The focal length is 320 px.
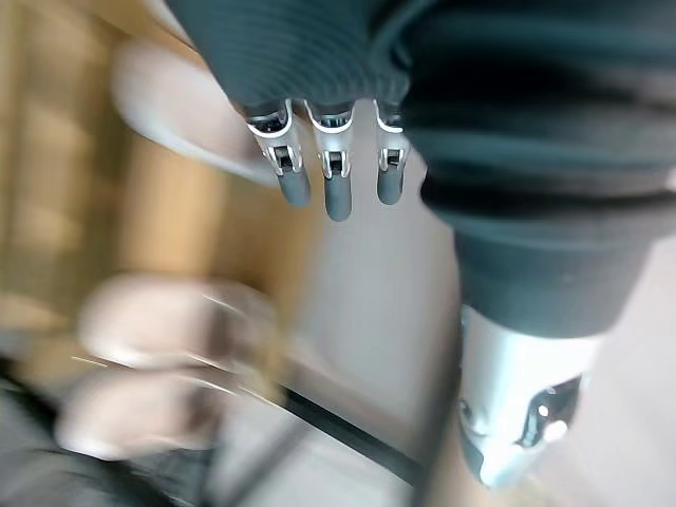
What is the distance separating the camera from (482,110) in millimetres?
43

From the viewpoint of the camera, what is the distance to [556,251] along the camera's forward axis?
47 millimetres

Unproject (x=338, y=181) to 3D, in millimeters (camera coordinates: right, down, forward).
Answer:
(-5, -45, 178)

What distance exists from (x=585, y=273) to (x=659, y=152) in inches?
0.71

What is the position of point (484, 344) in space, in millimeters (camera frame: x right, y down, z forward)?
(27, 16, 62)

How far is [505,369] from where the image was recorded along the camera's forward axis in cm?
6.0

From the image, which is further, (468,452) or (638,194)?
(468,452)

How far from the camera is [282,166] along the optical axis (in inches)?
5.93

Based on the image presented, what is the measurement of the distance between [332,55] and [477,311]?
0.054m

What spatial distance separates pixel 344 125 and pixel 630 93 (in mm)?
106

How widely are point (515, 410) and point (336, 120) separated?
0.361 ft

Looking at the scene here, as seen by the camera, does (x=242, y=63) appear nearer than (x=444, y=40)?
No

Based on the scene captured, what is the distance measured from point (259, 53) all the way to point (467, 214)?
4.9cm

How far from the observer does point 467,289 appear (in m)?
0.062

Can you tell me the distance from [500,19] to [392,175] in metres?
0.125

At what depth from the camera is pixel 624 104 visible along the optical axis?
0.040 metres

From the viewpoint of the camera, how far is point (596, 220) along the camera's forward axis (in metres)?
0.043

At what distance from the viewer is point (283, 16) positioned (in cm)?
5.1

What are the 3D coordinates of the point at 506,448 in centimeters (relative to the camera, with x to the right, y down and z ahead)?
(3.3, 3.9, 6.7)

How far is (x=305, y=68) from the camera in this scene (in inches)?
2.46
